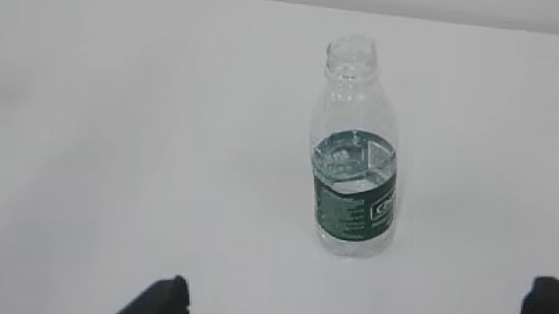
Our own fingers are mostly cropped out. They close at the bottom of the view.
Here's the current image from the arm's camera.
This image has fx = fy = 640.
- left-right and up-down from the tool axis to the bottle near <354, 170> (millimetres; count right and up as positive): +7, -100
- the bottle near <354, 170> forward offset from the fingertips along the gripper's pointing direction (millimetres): 273
